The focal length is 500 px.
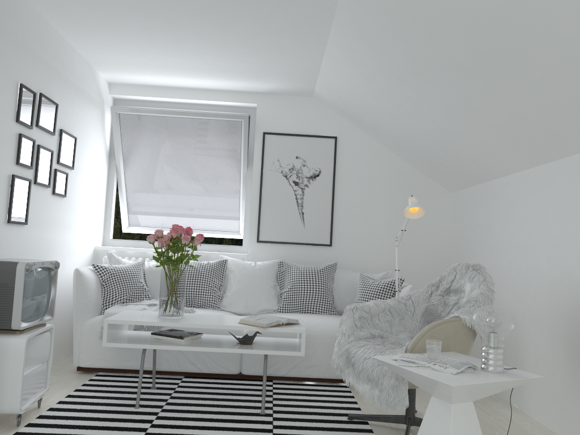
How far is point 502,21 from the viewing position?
228cm

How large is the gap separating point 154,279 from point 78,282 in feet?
2.38

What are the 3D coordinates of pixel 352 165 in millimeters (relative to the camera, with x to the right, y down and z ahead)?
(610, -511, 4897)

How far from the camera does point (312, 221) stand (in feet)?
15.9

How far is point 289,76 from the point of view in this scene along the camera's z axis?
4.36 meters

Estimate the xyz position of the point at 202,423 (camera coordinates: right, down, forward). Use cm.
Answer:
(-48, 114, 277)

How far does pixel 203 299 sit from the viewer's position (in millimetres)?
4192

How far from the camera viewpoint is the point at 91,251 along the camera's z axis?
4.61 meters

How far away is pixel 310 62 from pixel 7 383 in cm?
301

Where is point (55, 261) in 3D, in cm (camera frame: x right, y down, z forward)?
(-137, 26, 293)

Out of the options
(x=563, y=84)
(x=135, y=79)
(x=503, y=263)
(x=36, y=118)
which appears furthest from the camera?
(x=135, y=79)

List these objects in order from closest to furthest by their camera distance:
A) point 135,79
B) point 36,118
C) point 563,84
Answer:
1. point 563,84
2. point 36,118
3. point 135,79

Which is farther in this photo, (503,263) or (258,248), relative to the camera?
(258,248)

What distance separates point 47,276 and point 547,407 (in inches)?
121

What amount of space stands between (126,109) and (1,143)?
5.93 ft

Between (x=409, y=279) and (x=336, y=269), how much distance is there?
85 cm

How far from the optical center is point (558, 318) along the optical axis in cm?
298

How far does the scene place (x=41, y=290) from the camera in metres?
2.80

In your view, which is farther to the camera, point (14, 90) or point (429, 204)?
point (429, 204)

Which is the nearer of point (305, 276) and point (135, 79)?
point (305, 276)

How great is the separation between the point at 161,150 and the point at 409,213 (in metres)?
2.71

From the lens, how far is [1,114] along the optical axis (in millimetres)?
2996

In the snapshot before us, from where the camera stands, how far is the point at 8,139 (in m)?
3.08
